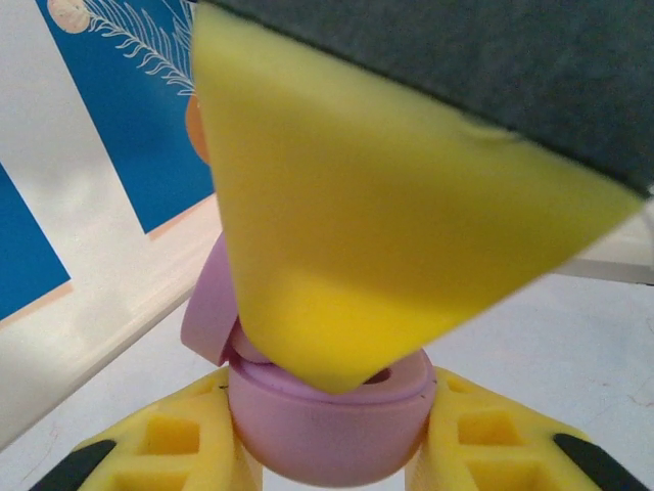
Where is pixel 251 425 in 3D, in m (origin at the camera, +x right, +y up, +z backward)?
(-0.013, -0.031, -0.068)

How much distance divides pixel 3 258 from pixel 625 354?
71.3 cm

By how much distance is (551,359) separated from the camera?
1.423ft

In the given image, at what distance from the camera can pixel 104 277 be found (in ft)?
1.912

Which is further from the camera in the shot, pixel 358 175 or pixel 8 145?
pixel 8 145

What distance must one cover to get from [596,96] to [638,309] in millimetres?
572

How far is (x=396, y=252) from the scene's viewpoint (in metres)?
0.032

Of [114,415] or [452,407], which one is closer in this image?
[452,407]

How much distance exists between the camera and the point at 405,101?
0.089ft

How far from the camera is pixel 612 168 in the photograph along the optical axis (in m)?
0.025

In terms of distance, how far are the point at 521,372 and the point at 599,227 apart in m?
0.463

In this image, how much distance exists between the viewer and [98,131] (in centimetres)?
55.5

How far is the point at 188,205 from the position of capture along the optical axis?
0.699m

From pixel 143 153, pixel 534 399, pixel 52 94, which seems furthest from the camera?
pixel 143 153

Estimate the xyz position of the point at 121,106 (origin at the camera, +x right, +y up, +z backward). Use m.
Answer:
(-0.300, 0.200, -0.578)

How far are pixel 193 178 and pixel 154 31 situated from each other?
0.233 m

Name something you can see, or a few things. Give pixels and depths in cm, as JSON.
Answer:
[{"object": "open lilac charging case", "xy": [317, 414], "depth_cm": 6.2}]

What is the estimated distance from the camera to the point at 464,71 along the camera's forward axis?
0.027m
